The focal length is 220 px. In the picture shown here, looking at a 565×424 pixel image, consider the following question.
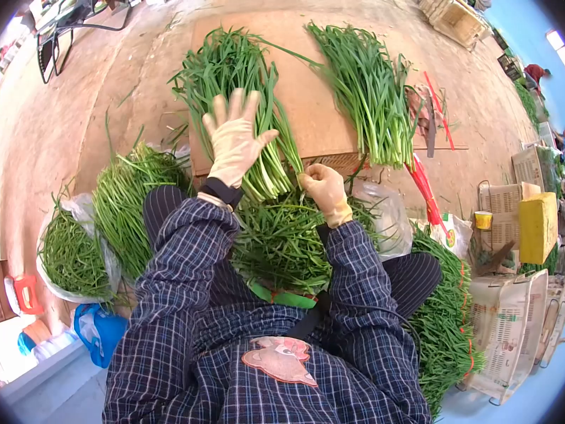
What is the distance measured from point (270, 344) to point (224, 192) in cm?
23.1

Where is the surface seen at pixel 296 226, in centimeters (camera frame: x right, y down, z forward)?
(3.8, 4.0, 60.2)

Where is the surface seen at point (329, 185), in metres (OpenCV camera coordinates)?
(0.087, -0.049, 0.392)

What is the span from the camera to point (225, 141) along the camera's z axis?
0.359 meters

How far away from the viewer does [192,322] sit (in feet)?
0.855

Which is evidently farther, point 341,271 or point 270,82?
point 270,82

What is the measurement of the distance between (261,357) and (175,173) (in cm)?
69.3

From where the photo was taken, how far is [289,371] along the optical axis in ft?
0.628

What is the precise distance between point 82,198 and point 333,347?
1.039 metres

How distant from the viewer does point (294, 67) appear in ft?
1.623

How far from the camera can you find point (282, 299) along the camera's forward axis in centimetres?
57.5

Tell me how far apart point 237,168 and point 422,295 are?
476mm

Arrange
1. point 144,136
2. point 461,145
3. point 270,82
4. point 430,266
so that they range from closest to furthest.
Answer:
point 430,266
point 270,82
point 461,145
point 144,136

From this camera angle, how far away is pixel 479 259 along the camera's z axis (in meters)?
1.018

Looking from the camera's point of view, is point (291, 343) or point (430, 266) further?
point (430, 266)

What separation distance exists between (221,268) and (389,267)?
0.405 meters

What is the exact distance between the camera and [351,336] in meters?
0.331

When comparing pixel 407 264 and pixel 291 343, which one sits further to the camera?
pixel 407 264

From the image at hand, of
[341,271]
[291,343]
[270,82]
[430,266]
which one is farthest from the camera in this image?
[270,82]

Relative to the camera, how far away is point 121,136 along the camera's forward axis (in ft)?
2.620

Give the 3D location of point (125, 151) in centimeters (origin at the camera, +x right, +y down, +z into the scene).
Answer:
(-74.1, -29.1, 79.7)

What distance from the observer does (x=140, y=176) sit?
65.8 centimetres

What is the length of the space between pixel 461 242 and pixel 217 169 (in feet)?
4.558
